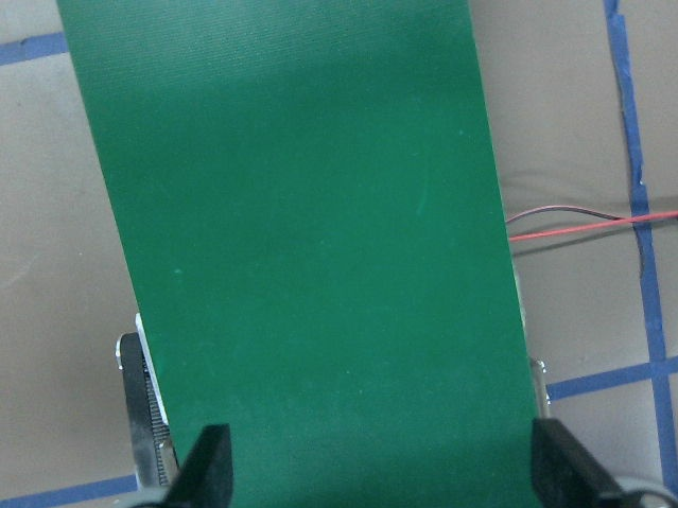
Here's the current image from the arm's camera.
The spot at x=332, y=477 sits 20.5 cm from the camera.
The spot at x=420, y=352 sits 19.9 cm from the camera.
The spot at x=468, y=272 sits 19.5 cm from the camera.
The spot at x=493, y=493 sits 20.7 cm from the camera.
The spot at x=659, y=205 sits 26.7 cm from the camera.
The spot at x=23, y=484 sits 27.8 cm from the camera.
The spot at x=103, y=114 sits 18.3 cm from the camera.
